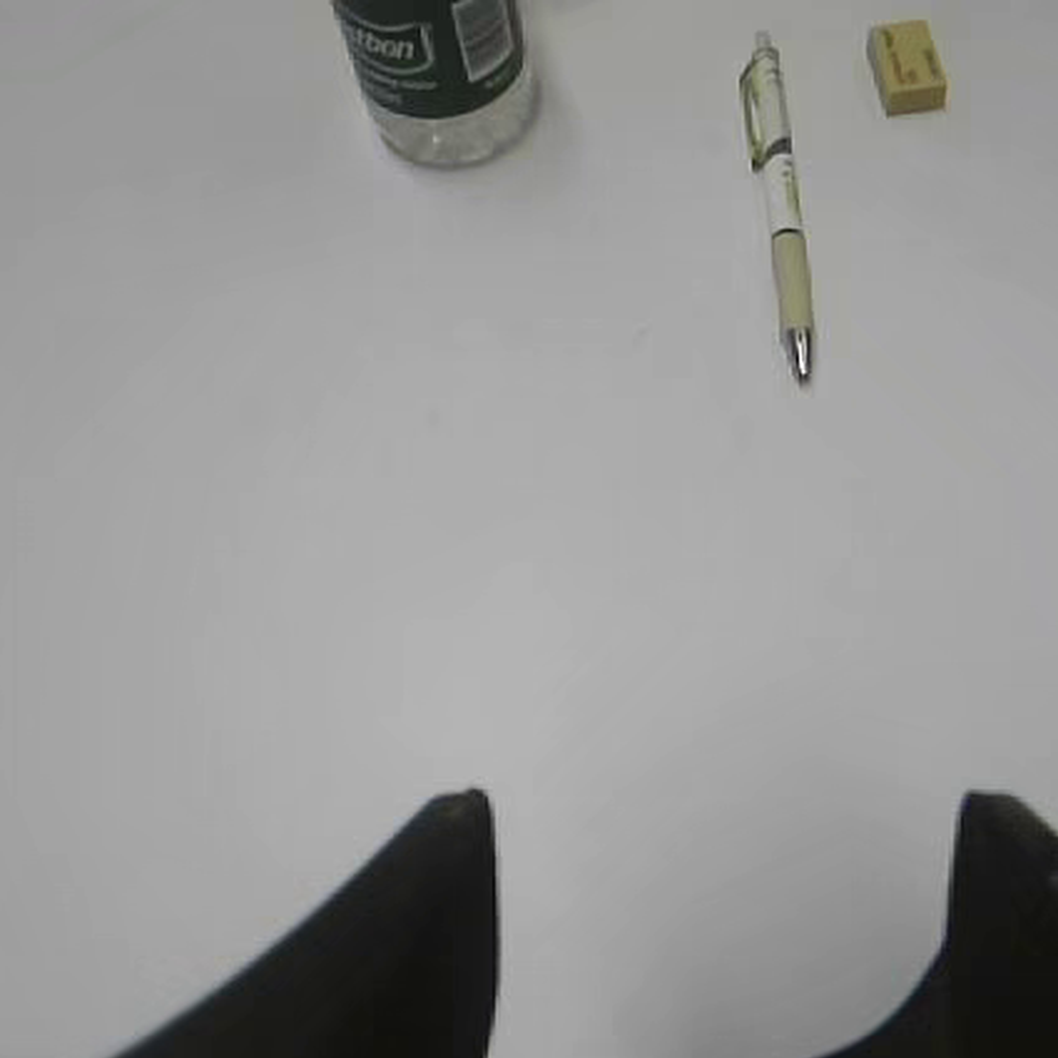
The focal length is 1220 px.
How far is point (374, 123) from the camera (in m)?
0.437
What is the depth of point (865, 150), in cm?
42.9
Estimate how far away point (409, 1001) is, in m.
0.090
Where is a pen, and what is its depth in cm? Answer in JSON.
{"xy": [767, 118], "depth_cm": 42.7}
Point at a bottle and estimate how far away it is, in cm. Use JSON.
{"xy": [439, 63], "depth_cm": 38.6}
